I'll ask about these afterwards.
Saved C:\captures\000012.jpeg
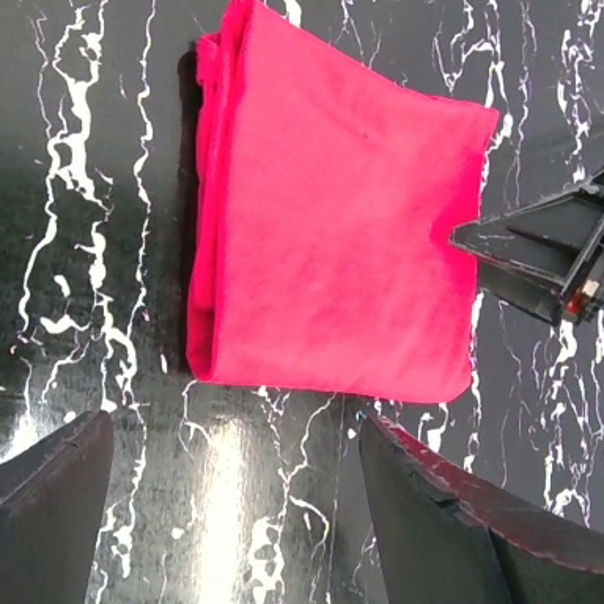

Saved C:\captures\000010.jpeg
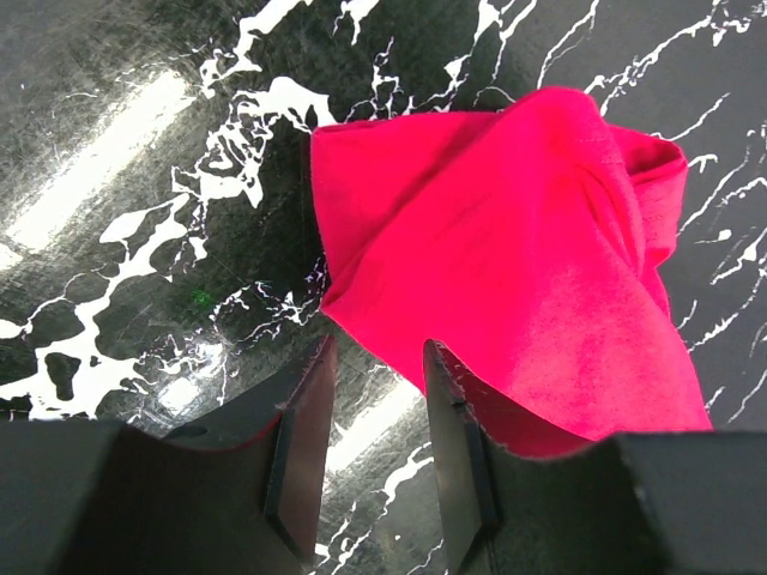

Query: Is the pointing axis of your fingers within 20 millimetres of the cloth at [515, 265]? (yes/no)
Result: No.
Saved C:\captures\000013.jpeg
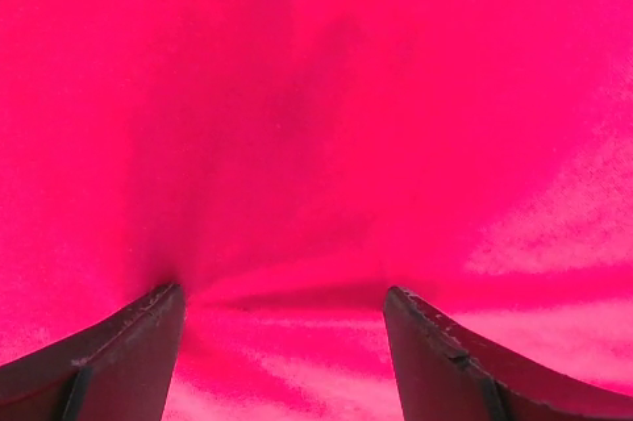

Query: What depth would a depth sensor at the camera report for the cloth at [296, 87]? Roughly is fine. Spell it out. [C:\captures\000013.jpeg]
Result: One hundred twenty-six millimetres.
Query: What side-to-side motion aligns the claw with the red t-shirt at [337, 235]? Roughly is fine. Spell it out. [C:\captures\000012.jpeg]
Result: Fifty-seven millimetres to the right.
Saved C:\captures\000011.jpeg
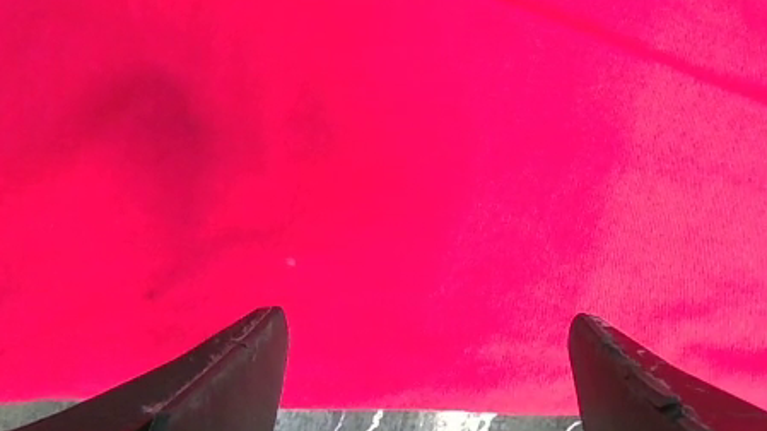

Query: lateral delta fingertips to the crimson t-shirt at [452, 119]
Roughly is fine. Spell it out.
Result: Six millimetres to the right.
